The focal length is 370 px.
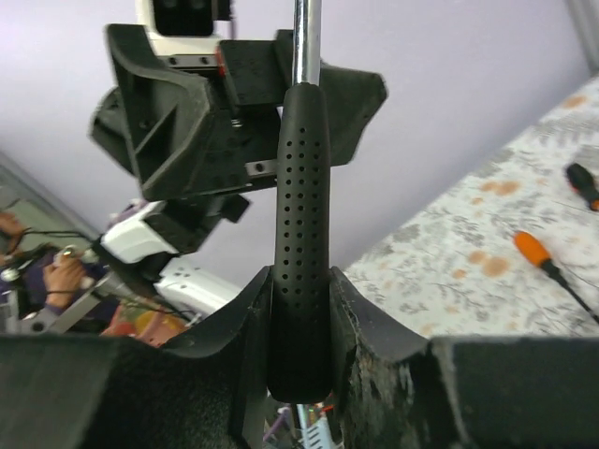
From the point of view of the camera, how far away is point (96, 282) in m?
0.78

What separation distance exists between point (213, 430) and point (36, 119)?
2.636ft

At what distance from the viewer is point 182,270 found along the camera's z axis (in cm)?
53.5

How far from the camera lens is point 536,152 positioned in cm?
65.5

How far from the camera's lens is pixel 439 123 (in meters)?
0.76

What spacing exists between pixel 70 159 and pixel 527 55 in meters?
0.93

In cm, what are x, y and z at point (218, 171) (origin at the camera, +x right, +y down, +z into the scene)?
(-4.6, -3.2, 20.2)

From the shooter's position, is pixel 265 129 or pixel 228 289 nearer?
pixel 265 129

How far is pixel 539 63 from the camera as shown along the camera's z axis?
73.9cm

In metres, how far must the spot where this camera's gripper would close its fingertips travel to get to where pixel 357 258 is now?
0.71

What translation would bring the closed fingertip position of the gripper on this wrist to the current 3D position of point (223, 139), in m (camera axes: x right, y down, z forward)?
(-0.045, -0.070, 0.061)

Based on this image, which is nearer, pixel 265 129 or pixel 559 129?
pixel 265 129

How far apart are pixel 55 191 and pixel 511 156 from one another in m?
0.89

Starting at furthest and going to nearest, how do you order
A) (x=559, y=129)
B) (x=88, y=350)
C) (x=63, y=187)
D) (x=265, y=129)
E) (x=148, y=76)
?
(x=63, y=187) > (x=559, y=129) > (x=265, y=129) > (x=148, y=76) > (x=88, y=350)

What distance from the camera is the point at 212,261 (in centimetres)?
79.6

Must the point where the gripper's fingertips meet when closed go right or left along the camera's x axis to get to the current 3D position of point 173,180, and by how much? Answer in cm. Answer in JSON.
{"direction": "left", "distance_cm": 6.0}

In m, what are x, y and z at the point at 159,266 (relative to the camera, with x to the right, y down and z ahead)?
(-0.210, 0.055, 0.535)

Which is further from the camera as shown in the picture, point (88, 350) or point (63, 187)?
point (63, 187)

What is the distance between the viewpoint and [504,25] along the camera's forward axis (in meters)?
0.70

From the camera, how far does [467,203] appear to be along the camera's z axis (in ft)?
2.23

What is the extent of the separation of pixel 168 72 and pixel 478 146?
2.542ft

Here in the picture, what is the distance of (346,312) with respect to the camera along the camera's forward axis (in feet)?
0.31

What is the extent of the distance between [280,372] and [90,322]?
1026 mm

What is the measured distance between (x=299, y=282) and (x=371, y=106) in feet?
0.34

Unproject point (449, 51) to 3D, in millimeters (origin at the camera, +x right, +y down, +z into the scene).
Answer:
(285, -344, 705)

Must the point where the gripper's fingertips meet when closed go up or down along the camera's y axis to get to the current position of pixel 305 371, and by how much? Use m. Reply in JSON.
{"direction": "down", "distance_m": 0.027}

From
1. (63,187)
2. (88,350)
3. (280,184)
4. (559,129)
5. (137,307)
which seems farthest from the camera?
(137,307)
